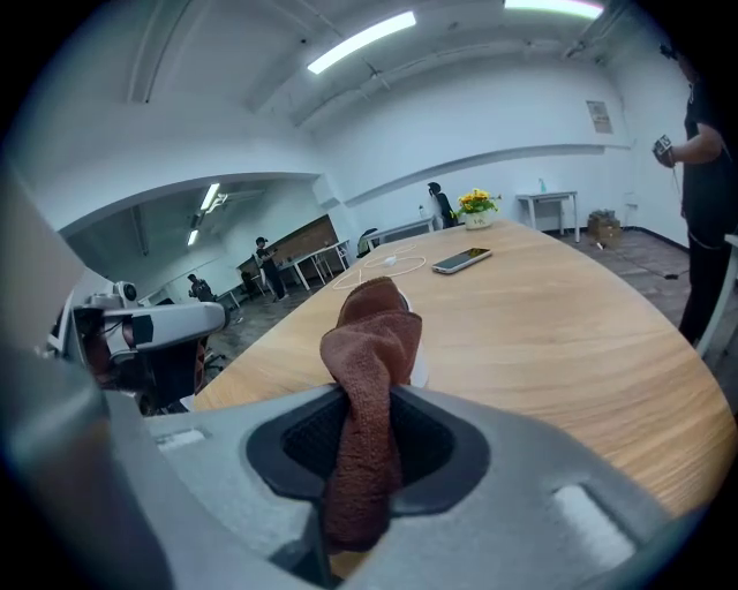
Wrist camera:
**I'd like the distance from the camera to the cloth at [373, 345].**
Approx. 106 millimetres.

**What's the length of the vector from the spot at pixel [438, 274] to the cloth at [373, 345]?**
Approx. 350 millimetres.

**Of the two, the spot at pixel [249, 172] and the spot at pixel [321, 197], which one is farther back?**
The spot at pixel [321, 197].

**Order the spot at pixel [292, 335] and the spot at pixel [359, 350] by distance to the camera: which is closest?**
The spot at pixel [359, 350].

